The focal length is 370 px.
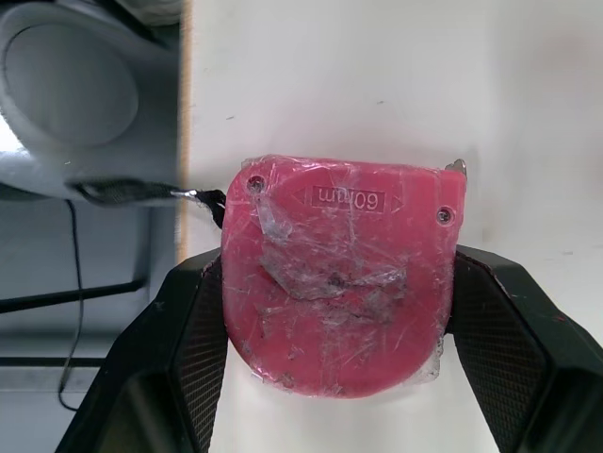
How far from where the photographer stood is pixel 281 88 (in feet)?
0.333

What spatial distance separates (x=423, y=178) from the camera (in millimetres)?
84

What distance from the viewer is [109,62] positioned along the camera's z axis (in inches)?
7.62

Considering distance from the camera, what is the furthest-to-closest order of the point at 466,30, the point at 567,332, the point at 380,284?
the point at 466,30 → the point at 380,284 → the point at 567,332

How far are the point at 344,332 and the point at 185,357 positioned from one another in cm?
3.6

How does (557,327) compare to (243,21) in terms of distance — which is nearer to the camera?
(557,327)

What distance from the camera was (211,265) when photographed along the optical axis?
8.3 cm

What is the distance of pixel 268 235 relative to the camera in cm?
8.3

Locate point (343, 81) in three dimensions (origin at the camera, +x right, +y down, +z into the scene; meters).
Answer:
(0.011, -0.040, 0.101)

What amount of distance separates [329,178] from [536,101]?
0.066 m

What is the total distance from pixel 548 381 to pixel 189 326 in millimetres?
59

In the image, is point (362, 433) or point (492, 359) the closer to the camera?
point (492, 359)

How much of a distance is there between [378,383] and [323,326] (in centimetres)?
1.8

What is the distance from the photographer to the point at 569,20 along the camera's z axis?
103 mm

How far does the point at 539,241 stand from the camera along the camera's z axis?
0.099 m

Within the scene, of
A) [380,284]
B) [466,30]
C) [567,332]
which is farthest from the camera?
[466,30]

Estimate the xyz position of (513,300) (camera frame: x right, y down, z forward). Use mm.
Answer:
(38, 13, 66)

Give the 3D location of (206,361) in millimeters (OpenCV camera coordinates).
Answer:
(-19, 27, 73)

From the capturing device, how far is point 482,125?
10.1cm

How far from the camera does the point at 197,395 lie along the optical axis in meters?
0.066

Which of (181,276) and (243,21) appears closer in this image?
(181,276)
